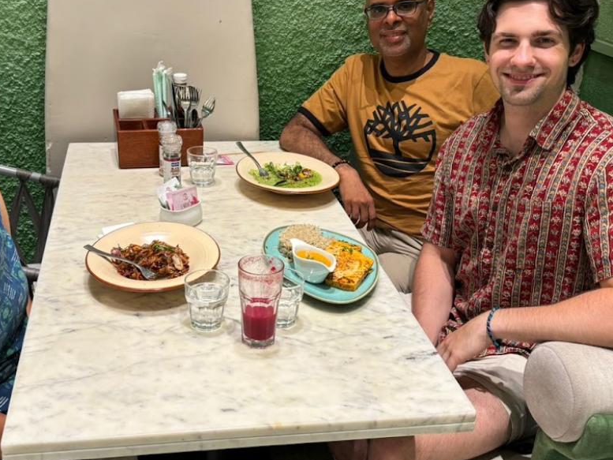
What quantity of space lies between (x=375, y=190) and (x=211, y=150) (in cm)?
61

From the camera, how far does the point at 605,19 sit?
239 cm

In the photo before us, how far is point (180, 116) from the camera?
7.37 ft

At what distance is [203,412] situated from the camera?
43.4 inches

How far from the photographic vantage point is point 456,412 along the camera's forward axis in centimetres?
116

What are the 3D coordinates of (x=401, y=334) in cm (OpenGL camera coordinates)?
(18, -20, -137)

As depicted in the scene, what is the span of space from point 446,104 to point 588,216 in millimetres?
873

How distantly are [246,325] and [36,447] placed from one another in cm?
41

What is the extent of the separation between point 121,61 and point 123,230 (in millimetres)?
1064

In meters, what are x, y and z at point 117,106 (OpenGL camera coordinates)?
(-0.64, 0.42, -2.36)

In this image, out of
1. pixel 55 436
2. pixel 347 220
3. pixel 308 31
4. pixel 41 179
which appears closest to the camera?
pixel 55 436

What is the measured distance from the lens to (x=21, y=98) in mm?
2520

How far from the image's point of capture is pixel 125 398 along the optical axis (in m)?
1.12

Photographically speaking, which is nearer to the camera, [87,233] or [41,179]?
[87,233]

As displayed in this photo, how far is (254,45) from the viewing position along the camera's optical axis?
257cm

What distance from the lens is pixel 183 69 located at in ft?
8.33

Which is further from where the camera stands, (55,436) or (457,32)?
(457,32)

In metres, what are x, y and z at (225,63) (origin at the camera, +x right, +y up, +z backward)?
(-0.30, 0.60, -2.54)

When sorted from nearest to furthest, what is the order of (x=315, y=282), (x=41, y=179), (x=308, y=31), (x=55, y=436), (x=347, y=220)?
1. (x=55, y=436)
2. (x=315, y=282)
3. (x=347, y=220)
4. (x=41, y=179)
5. (x=308, y=31)

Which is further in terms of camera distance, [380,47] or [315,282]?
[380,47]

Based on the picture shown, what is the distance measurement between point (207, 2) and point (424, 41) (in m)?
0.76

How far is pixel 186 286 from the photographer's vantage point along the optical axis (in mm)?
1335

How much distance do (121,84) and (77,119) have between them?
200 millimetres
